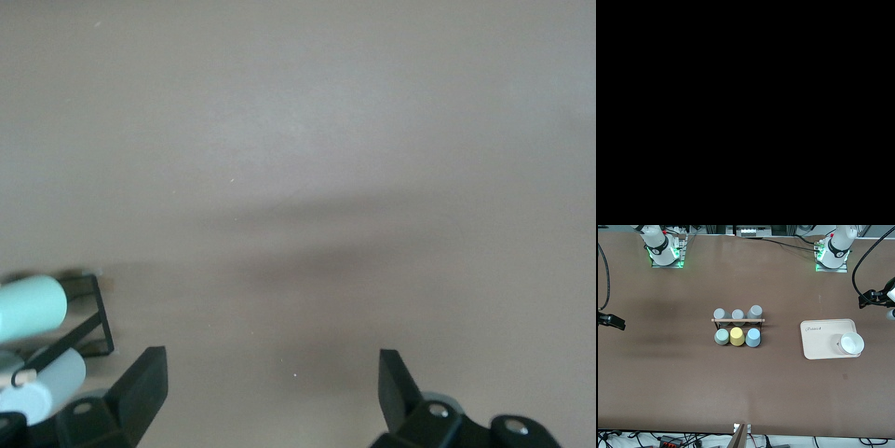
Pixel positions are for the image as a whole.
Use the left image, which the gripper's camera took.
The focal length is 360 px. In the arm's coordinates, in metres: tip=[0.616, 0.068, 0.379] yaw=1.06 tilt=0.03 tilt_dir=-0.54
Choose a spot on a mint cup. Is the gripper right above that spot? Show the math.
Mint cup: at (32, 308)
Going straight down, the gripper lands at: (290, 227)
Gap right in the image: about -0.312 m
Gap up in the image: about -0.077 m
Image right, in the arm's axes = (cos(yaw), sin(yaw)) = (cos(1.06), sin(1.06)) = (0.489, 0.872)
Image up, in the arm's axes = (-sin(yaw), cos(yaw)) = (-0.872, 0.489)
Move = gap right * image right + gap up * image up = -0.312 * (0.489, 0.872) + (-0.077) * (-0.872, 0.489) = (-0.085, -0.310) m
Target = tip + move = (0.616, 0.068) + (-0.085, -0.310) = (0.531, -0.242) m
Distance to move = sqrt((-0.085)^2 + (-0.310)^2) = 0.321 m
Lined up (within 0.02 m)? 0.321 >= 0.02, so no
